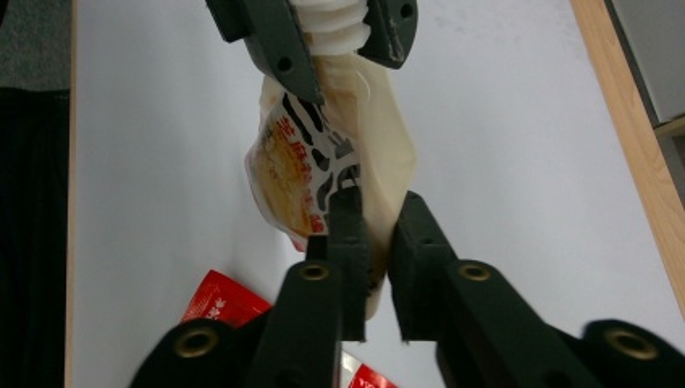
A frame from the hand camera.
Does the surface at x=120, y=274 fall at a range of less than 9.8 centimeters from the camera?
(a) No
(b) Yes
(a)
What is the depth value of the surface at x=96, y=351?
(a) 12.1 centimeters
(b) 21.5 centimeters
(b)
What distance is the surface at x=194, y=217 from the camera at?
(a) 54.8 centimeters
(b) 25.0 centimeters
(b)
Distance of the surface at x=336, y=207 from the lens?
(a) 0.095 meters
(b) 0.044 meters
(a)
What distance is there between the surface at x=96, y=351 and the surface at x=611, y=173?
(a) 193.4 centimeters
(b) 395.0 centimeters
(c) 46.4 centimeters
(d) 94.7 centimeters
(c)
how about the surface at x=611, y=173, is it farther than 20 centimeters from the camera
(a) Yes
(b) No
(a)
